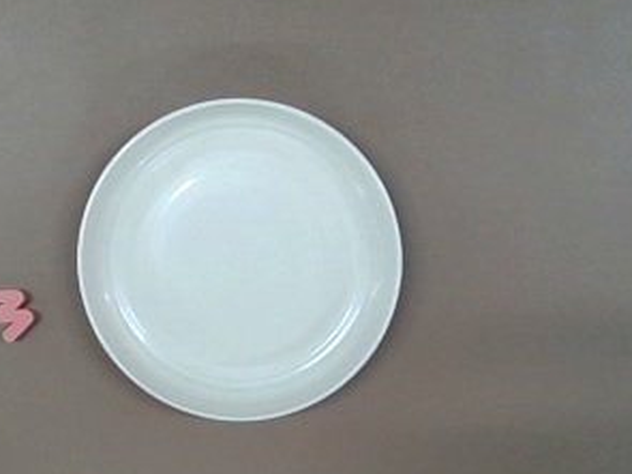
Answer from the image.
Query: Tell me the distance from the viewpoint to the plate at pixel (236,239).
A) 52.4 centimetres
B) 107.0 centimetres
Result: A) 52.4 centimetres
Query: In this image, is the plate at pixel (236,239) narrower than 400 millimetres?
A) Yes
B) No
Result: A) Yes
